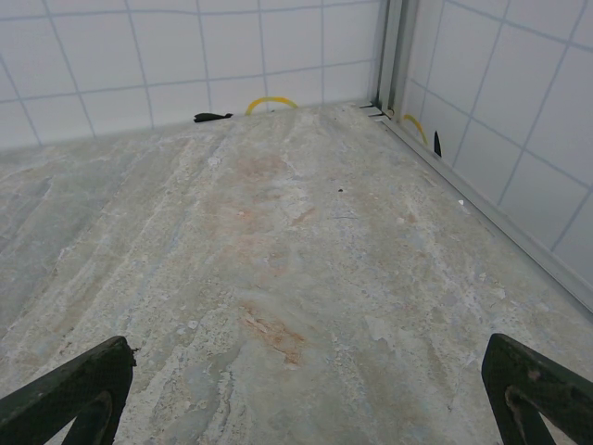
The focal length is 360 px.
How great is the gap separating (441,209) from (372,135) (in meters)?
0.137

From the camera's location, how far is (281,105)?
496 millimetres

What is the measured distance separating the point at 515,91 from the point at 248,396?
0.336 metres

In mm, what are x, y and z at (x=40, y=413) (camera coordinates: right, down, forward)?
(-46, 34, 64)

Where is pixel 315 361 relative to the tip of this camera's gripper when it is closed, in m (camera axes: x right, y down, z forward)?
(0.007, 0.041, 0.105)

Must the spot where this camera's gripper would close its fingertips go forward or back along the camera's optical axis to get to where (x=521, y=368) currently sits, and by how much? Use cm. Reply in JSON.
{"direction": "back", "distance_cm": 1.7}

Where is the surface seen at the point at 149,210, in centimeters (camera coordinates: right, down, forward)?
(-12.6, -1.0, 30.3)

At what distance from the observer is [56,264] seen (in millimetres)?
258

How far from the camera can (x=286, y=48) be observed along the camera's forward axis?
1.482 ft

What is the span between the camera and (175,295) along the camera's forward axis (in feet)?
0.773

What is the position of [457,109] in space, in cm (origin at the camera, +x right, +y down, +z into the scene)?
(17.6, -12.7, 40.4)

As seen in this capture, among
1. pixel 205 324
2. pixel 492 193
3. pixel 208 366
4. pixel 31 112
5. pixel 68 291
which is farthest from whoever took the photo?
pixel 31 112

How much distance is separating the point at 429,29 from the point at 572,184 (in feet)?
0.798

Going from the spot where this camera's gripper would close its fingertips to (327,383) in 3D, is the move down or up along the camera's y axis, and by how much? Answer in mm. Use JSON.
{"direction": "down", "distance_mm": 50}

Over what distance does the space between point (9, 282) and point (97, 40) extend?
279 millimetres

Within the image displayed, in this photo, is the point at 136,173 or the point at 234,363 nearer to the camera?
the point at 234,363

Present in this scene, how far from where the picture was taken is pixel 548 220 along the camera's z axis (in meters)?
0.318

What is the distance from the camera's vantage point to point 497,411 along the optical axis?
88 mm

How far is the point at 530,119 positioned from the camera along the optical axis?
1.040 feet

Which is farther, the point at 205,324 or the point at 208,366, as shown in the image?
the point at 205,324

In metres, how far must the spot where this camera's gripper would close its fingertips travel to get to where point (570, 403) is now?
0.056

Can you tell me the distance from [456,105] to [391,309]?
0.931ft

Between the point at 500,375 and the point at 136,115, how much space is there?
0.472 meters

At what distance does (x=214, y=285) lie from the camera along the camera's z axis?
241 millimetres

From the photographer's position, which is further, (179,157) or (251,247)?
(179,157)

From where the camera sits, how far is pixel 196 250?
0.875 ft

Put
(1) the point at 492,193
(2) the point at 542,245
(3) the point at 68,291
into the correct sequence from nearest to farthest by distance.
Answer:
(3) the point at 68,291
(2) the point at 542,245
(1) the point at 492,193
